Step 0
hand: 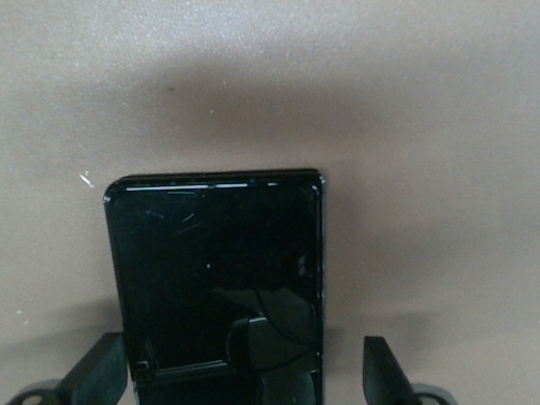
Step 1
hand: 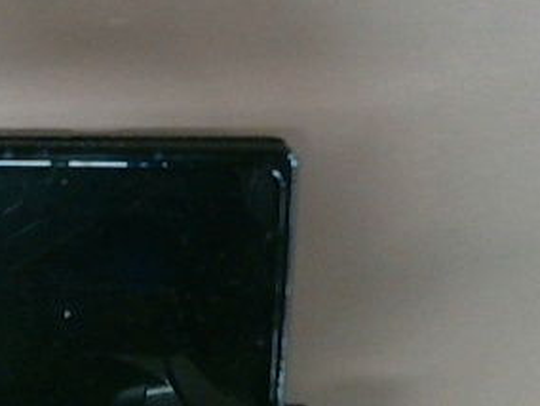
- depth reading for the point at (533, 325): 16 cm
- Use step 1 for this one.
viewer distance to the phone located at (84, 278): 12 cm
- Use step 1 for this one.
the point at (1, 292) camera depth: 12 cm
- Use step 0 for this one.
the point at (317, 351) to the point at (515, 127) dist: 10 cm
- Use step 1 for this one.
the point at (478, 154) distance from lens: 14 cm
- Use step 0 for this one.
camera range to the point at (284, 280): 14 cm
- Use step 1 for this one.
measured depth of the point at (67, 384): 13 cm
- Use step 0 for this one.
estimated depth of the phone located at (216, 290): 14 cm
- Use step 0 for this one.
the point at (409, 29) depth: 12 cm
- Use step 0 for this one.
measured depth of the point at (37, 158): 13 cm
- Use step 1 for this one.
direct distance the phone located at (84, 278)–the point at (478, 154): 8 cm
